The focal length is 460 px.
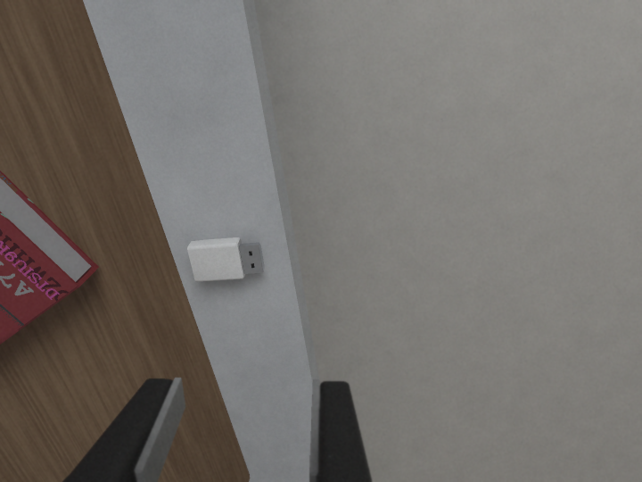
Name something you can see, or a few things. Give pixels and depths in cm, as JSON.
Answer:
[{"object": "plug", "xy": [225, 259], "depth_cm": 20.2}]

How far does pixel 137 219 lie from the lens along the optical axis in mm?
204

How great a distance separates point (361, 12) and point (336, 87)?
15.0 centimetres

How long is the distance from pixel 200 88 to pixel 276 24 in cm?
81.9

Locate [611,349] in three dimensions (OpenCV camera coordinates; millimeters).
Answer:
(776, 290, 1220)

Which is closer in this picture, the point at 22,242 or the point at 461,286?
the point at 22,242

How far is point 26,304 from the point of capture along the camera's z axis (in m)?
0.203

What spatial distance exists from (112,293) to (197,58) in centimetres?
11.9

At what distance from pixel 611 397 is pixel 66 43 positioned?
60.48 inches

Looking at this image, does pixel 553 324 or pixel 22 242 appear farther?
pixel 553 324

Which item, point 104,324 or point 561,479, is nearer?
point 104,324

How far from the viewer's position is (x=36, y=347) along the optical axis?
23.7 centimetres

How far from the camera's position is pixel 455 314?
1189mm

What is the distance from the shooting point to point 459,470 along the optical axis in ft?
4.723

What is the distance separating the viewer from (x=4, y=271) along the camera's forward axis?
196 millimetres

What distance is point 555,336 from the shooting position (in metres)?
1.208

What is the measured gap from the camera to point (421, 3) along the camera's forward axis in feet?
2.899

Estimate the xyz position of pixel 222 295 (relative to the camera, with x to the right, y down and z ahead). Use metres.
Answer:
(-0.047, 0.026, 0.220)
